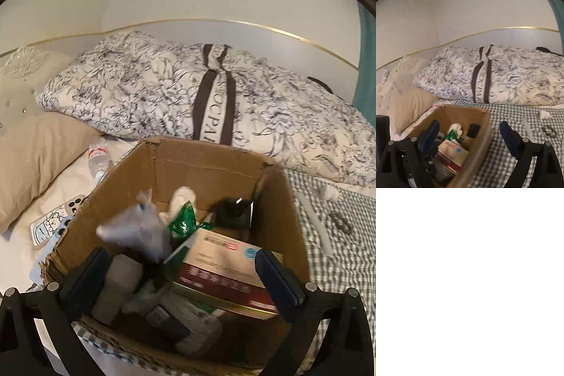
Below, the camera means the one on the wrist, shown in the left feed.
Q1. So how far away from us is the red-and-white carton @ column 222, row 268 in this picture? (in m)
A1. Around 0.156 meters

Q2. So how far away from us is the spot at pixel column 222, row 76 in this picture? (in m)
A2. Around 0.521 meters

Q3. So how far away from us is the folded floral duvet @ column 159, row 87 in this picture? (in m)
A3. Around 0.495 meters

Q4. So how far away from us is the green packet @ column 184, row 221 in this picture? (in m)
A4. Around 0.258 meters

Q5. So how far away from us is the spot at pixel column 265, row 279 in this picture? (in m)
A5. Around 0.088 meters

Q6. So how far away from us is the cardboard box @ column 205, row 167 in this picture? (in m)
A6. Around 0.294 meters

